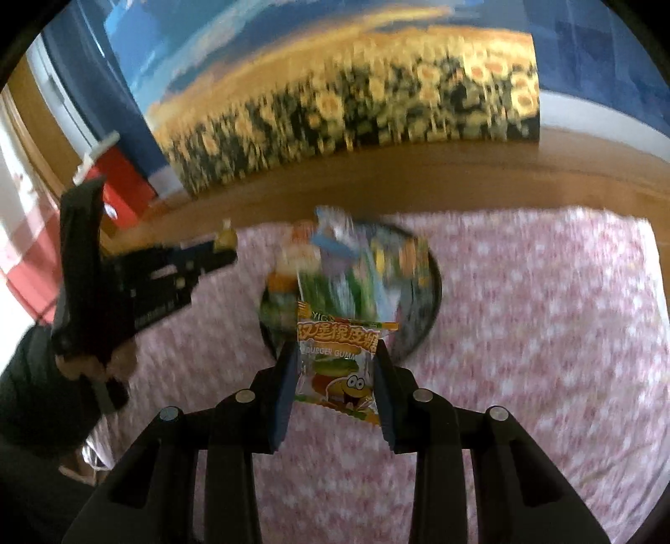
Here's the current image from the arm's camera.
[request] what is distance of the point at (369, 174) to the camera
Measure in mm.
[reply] The camera sees the point at (369, 174) at a depth of 234 millimeters.
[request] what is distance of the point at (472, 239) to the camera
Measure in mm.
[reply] The camera sees the point at (472, 239) at a depth of 220 millimeters.
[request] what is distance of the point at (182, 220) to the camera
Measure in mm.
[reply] The camera sees the point at (182, 220) at a depth of 357 millimeters.
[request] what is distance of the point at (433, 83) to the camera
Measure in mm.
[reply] The camera sees the point at (433, 83) at a depth of 175 millimeters.
